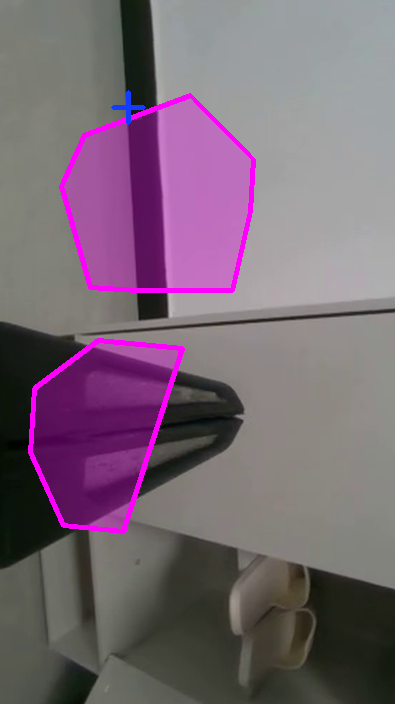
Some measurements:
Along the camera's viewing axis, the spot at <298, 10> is 62.3 centimeters out.
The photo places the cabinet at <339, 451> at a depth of 36.4 centimeters.
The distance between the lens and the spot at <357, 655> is 57.4 centimeters.
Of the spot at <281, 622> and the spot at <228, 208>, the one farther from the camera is the spot at <228, 208>.
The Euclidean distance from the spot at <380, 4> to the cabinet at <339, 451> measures 53.2 centimeters.
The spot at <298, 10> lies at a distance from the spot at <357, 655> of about 83.3 centimeters.
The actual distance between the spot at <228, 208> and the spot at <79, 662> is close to 66.1 centimeters.
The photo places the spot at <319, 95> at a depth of 61.2 centimeters.
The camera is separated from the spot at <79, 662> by 60.0 centimeters.
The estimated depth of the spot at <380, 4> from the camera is 56.5 centimeters.
